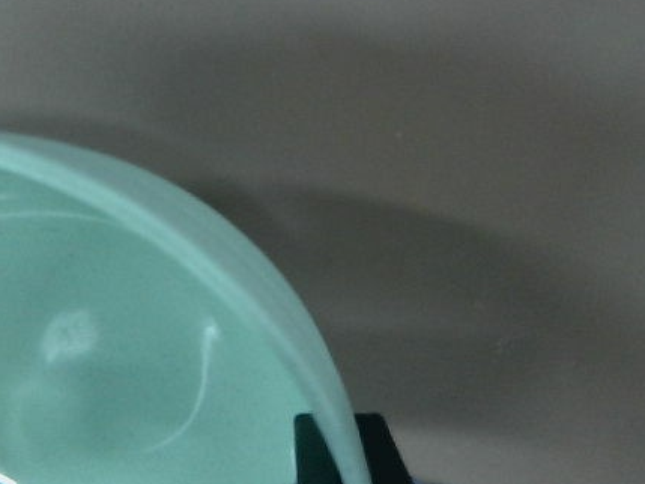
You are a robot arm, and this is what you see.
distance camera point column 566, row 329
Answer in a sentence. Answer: The z-distance from the camera to point column 566, row 329 is 18.3 cm.
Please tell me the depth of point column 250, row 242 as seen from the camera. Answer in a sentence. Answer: The distance between the lens and point column 250, row 242 is 17.5 cm.
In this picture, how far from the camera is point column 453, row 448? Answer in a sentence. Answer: In this image, the depth of point column 453, row 448 is roughly 18.9 cm.
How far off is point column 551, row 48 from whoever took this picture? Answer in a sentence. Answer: The distance from the camera to point column 551, row 48 comes out to 16.9 cm.
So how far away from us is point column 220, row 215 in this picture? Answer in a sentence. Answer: The estimated depth of point column 220, row 215 from the camera is 17.5 cm.
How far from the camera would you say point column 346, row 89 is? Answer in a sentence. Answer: In camera coordinates, point column 346, row 89 has a depth of 17.2 cm.
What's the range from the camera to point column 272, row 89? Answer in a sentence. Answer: The photo places point column 272, row 89 at a depth of 17.2 cm.
